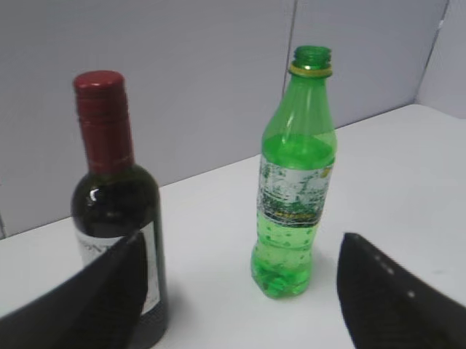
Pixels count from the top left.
Can you see if the dark wine bottle near (117, 211) is left of the fingertips? Answer yes or no.
Yes.

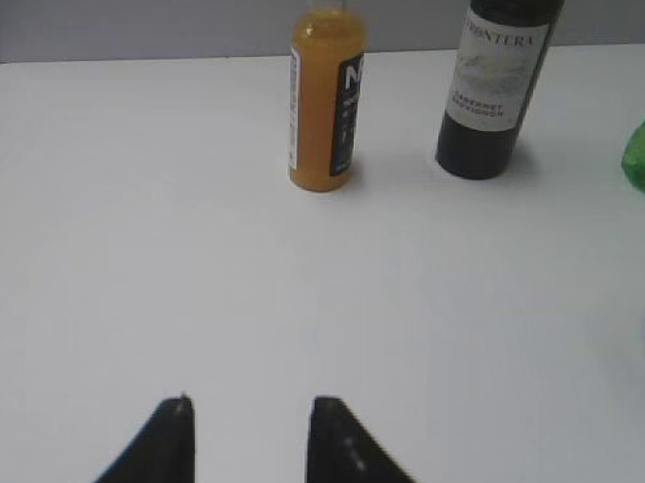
Can you see if the wine bottle near (497, 81) is left of the fingertips? Answer yes or no.
No.

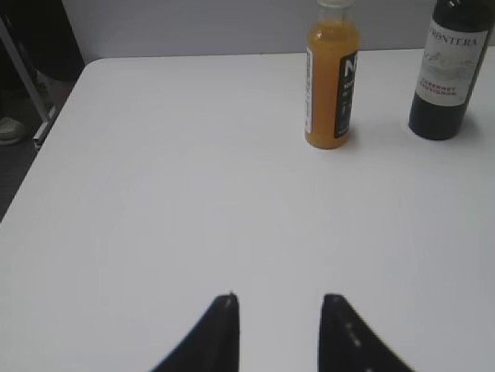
Can you see if the orange juice bottle near (333, 78) is left of the fingertips? Answer yes or no.
No.

